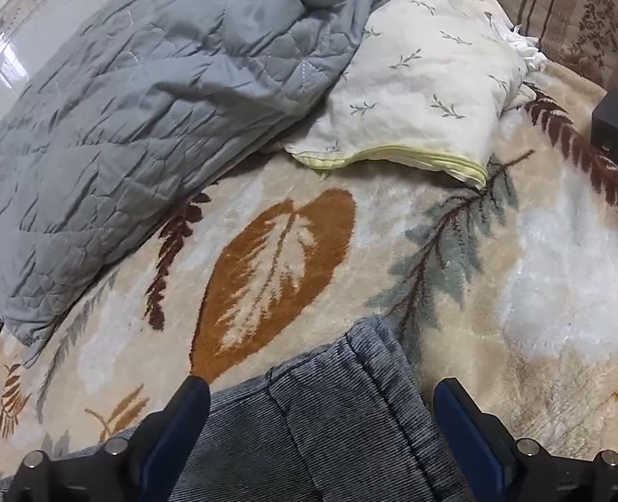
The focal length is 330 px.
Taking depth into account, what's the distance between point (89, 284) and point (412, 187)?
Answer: 36.7cm
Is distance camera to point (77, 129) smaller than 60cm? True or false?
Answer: true
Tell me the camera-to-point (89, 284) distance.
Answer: 32.9cm
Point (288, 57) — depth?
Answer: 22.7cm
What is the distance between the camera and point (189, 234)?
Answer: 29.5cm
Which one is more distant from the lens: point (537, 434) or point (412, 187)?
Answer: point (412, 187)
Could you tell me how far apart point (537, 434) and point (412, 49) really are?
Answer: 25.0cm
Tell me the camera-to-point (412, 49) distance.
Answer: 20.0cm
